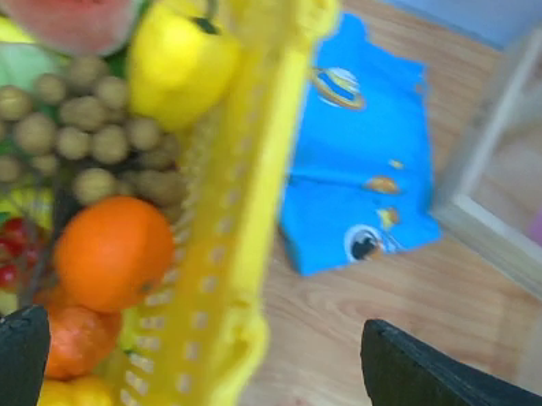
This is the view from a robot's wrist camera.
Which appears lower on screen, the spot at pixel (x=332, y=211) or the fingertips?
The fingertips are lower in the image.
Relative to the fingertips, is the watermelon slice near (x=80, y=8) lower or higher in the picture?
The watermelon slice near (x=80, y=8) is higher in the picture.
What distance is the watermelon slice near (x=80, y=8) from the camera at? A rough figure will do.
Its depth is about 38 cm.
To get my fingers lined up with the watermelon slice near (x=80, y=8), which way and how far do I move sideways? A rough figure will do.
Should be 10 cm left.
